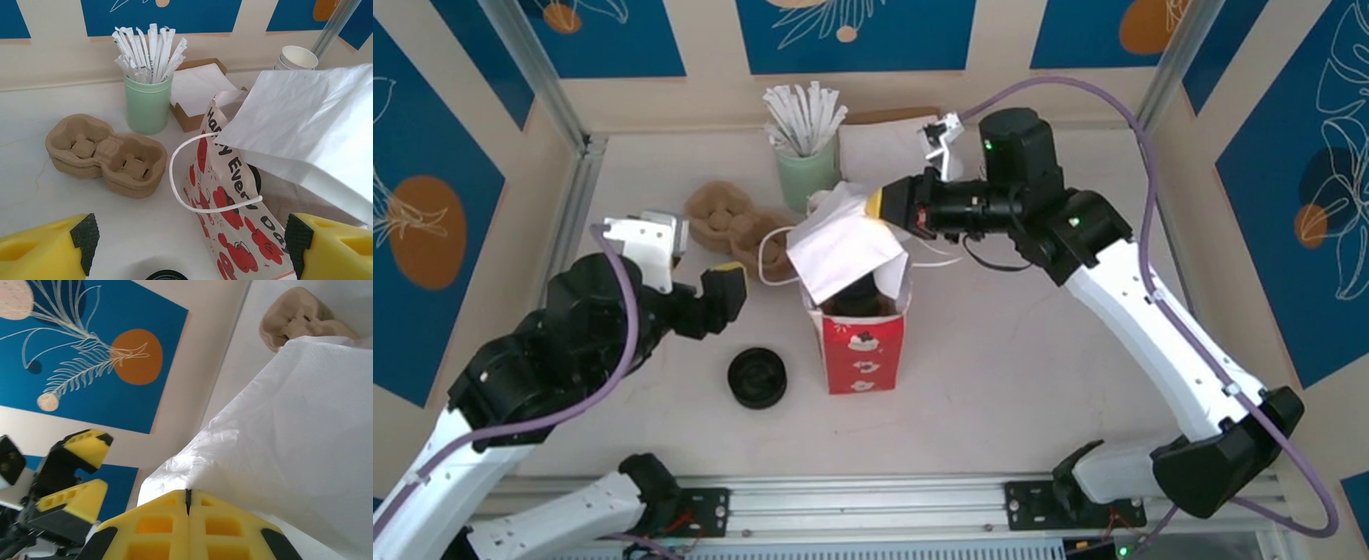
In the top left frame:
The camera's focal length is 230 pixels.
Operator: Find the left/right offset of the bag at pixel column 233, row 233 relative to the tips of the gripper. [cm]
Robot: Right 5.8 centimeters
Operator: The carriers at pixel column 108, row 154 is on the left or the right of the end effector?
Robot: Left
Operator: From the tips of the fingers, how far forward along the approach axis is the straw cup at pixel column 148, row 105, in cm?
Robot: Around 40.4 centimeters
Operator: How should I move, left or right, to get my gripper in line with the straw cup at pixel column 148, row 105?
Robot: Left
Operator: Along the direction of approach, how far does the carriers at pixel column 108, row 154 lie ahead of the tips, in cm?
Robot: Around 28.4 centimeters
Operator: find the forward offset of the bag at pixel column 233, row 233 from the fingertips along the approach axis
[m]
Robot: Around 0.146 meters
